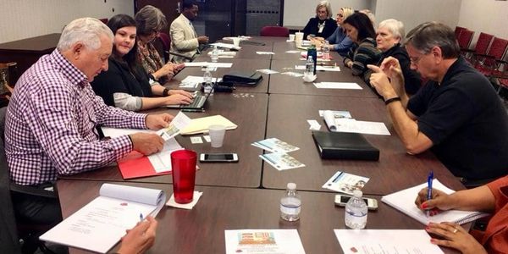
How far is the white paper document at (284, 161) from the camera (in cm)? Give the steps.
Edges: (258, 156), (305, 166)
Actual span ≈ 20.1 cm
Apparent span = √((305 − 258)² + (166 − 156)²) = 48 px
Focal length ≈ 440 px
Distance from the camera = focal length × actual span / apparent span = 440 × 20.1 / 48 = 184.2 cm
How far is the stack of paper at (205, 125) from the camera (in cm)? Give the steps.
Edges: (180, 133), (237, 126)
Actual span ≈ 30.2 cm
Apparent span = √((237 − 180)² + (133 − 126)²) = 57 px
Distance from the camera = focal length × actual span / apparent span = 440 × 30.2 / 57 = 233.1 cm
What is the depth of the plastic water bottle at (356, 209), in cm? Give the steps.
Edges: (357, 190), (355, 229)
Actual span ≈ 12.1 cm
Apparent span = √((357 − 355)² + (229 − 190)²) = 39 px
Distance from the camera = focal length × actual span / apparent span = 440 × 12.1 / 39 = 136.5 cm
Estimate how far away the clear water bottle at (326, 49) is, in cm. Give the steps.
Edges: (326, 40), (327, 59)
Actual span ≈ 22.6 cm
Apparent span = √((327 − 326)² + (59 − 40)²) = 19 px
Distance from the camera = focal length × actual span / apparent span = 440 × 22.6 / 19 = 523.4 cm
